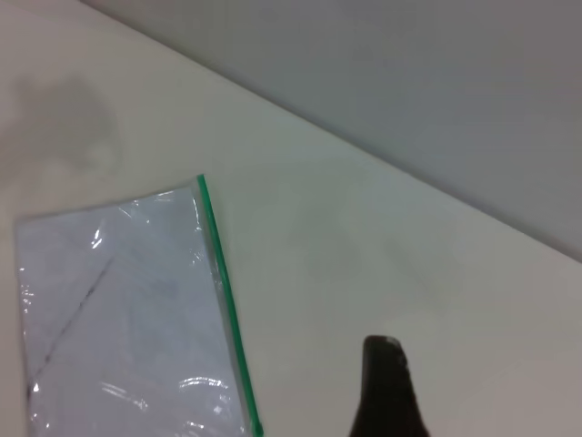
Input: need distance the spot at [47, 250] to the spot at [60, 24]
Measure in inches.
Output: Approximately 15 in
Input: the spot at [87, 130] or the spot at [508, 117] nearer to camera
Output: The spot at [508, 117]
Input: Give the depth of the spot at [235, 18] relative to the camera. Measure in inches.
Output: Approximately 29 in
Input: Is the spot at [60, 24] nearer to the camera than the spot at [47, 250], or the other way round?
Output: The spot at [47, 250]
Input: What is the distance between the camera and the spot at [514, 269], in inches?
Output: Approximately 30 in
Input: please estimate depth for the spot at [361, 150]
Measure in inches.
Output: Approximately 32 in
